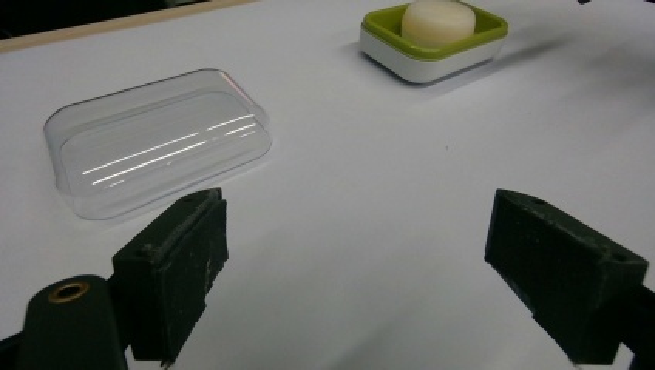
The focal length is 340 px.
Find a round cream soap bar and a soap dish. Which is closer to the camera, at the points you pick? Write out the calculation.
Round cream soap bar: at (437, 23), depth ≈ 30.1 cm
Soap dish: at (144, 141), depth ≈ 22.7 cm
Compare the depths: 22.7 < 30.1
Answer: soap dish
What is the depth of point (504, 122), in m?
0.281
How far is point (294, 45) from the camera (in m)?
0.353
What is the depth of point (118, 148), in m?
0.220
